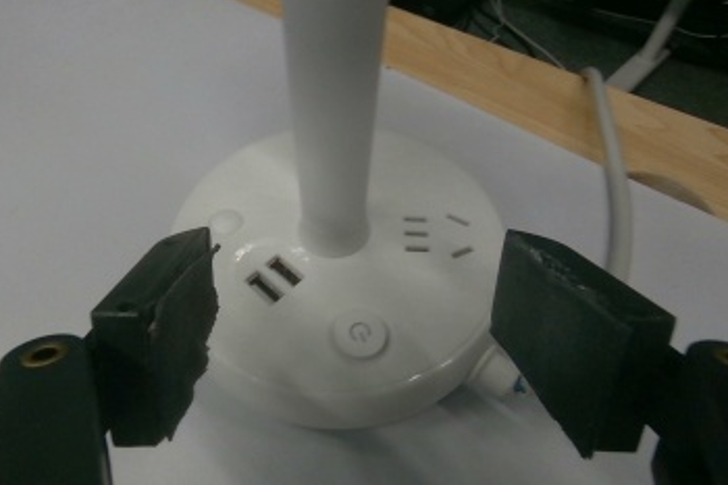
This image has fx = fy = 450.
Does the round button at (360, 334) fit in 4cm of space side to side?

yes

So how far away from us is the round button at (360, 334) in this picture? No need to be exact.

about 13cm

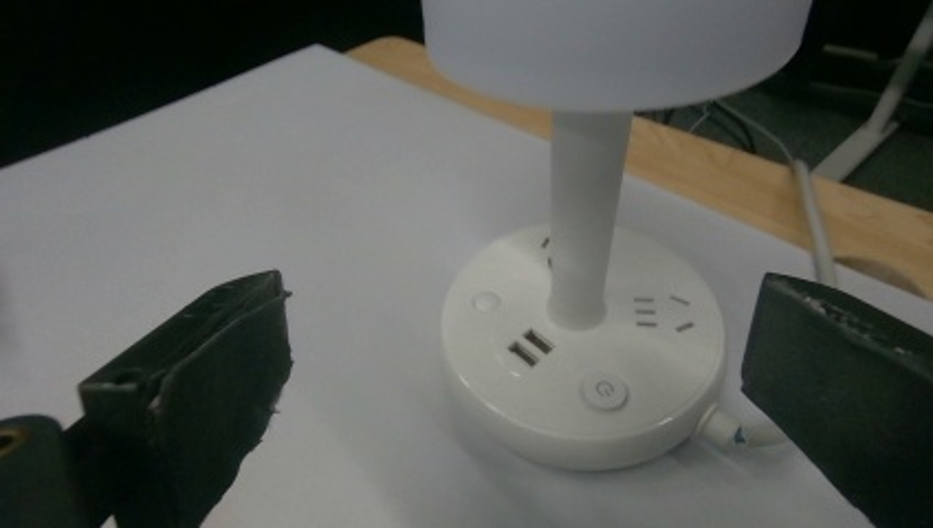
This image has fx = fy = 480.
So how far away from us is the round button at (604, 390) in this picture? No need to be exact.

about 17cm

